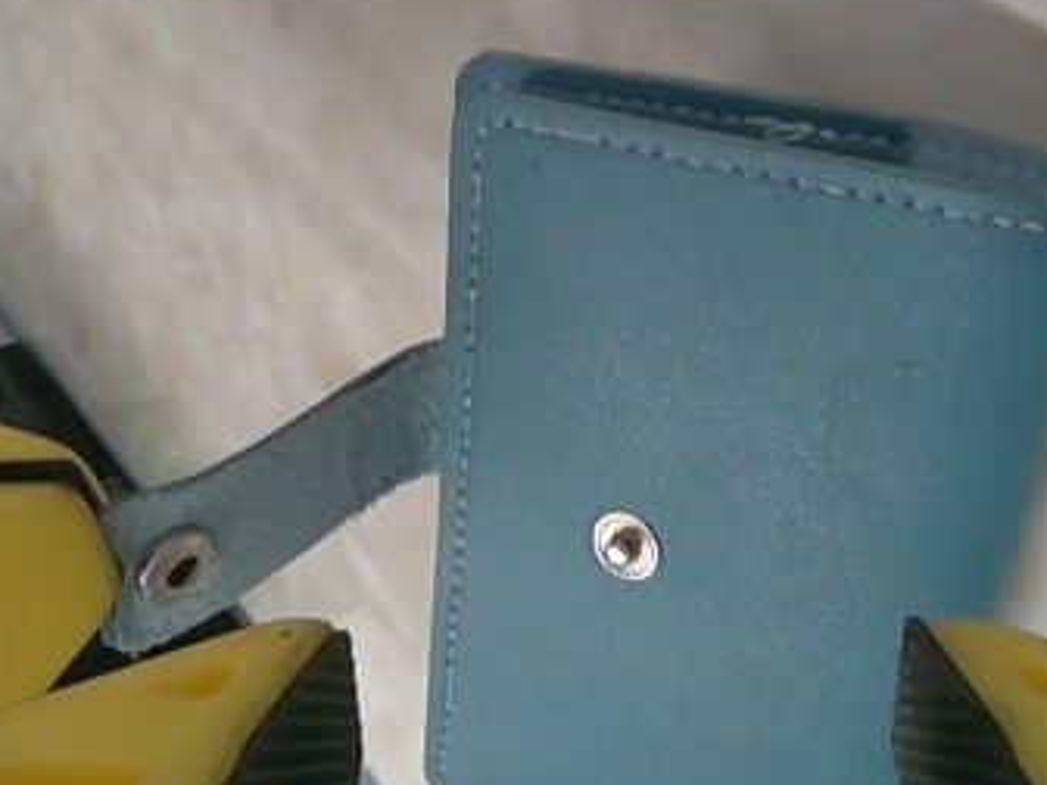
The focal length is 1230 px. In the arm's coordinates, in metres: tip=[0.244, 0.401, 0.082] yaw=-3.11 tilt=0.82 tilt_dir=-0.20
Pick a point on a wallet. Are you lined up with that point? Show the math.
Wallet: pixel (727, 412)
Going straight down, the gripper lands at: (990, 453)
Offset right in the image ≈ -0.025 m
Offset up in the image ≈ 0.001 m
Image right, in the arm's axes = (cos(yaw), sin(yaw)) = (cos(-3.11), sin(-3.11)) = (-1.000, -0.032)
Image up, in the arm's axes = (-sin(yaw), cos(yaw)) = (0.032, -1.000)
Move = offset right * image right + offset up * image up = -0.025 * (-1.000, -0.032) + 0.001 * (0.032, -1.000) = (0.025, 0.000) m
New position = tip + move = (0.244, 0.401) + (0.025, 0.000) = (0.269, 0.401) m
Length of the move = sqrt(0.025^2 + 0.000^2) = 0.025 m
Lined up (within 0.02 m)? 0.025 >= 0.02, so no
